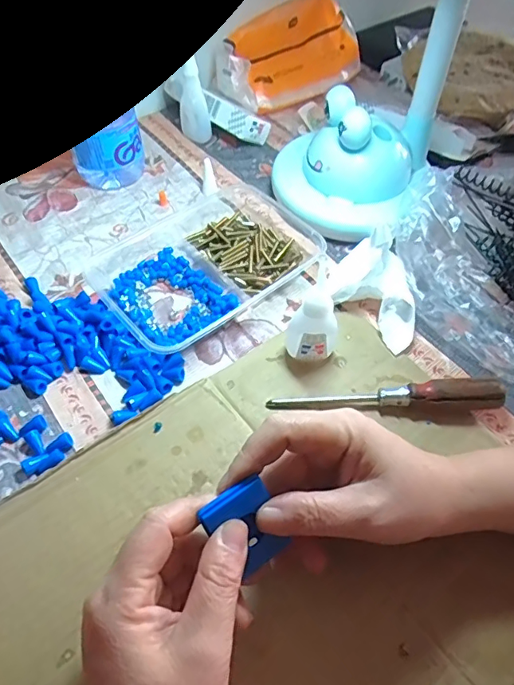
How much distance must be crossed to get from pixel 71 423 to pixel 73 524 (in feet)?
0.23

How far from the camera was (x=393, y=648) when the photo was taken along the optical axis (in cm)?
26.5

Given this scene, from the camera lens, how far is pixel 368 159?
1.392ft

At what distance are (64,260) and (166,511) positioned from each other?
27.7 cm

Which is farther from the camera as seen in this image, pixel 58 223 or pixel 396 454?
pixel 58 223

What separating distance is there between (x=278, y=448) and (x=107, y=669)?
11.3 cm

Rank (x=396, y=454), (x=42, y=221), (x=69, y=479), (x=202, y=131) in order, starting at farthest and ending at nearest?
1. (x=202, y=131)
2. (x=42, y=221)
3. (x=69, y=479)
4. (x=396, y=454)

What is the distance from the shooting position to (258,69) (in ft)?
1.89

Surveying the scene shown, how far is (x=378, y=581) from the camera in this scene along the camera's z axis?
0.28 m

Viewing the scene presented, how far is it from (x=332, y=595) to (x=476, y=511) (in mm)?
89

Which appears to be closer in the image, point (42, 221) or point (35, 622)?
point (35, 622)

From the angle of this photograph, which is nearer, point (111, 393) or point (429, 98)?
point (111, 393)

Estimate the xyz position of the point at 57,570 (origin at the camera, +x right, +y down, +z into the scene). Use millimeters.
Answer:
(-111, 127, 283)

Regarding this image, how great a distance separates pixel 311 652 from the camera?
0.26m

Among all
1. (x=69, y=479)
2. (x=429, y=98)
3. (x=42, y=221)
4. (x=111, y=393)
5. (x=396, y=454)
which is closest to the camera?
(x=396, y=454)

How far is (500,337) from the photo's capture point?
374mm

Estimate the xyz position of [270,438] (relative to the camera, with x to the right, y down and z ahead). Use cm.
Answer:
(0.7, 4.6, 24.3)

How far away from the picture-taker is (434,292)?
39.4 centimetres

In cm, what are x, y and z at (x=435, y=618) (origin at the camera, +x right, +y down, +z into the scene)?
(9.7, 15.0, 27.4)

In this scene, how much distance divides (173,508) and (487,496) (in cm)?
16.1

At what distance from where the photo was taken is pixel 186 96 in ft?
1.68

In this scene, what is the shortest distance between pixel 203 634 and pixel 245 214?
35.4cm

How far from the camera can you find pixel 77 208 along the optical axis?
1.566 feet
